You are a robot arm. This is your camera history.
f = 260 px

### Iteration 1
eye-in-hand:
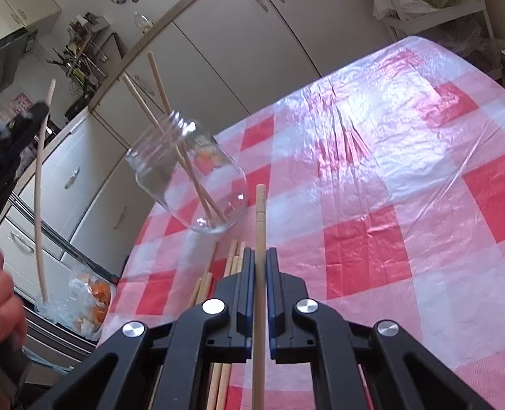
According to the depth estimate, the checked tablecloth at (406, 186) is 15.6 cm from the camera.
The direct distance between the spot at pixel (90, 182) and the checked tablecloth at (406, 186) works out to 135.5 cm.

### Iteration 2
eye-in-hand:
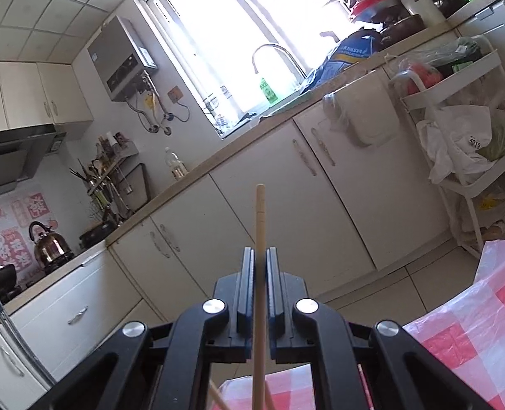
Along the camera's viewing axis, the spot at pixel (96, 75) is 150.0 cm out.
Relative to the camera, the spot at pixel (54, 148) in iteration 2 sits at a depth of 139.3 cm.
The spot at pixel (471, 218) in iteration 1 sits 11.0 cm from the camera.
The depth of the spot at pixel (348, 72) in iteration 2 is 71.9 cm.
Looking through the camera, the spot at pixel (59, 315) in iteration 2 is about 78.0 cm away.
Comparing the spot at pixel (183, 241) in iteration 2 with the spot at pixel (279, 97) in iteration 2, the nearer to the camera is the spot at pixel (183, 241) in iteration 2.
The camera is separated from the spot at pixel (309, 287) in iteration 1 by 16.0 cm.
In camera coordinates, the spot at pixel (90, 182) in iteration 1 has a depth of 112.8 cm.
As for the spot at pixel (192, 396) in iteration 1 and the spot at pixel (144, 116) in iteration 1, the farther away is the spot at pixel (144, 116) in iteration 1.
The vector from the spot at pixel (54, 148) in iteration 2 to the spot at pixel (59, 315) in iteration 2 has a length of 120.9 cm.
